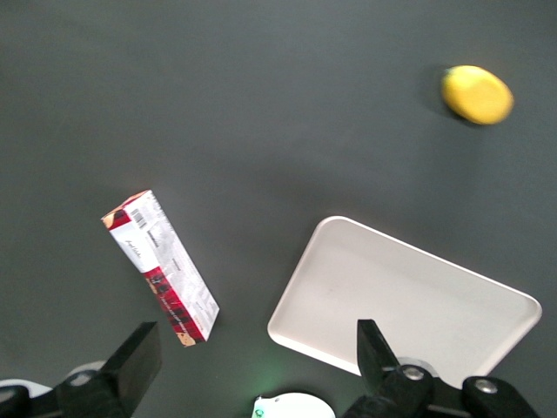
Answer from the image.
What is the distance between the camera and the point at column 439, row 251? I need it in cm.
51.0 centimeters
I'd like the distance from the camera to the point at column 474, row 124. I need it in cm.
44.1 centimeters
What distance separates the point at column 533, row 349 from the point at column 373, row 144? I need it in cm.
44.3 centimeters
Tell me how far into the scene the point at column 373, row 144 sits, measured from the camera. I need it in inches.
18.2 inches
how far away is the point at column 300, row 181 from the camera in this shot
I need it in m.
0.493 meters
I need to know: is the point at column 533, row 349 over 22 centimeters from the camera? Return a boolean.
true
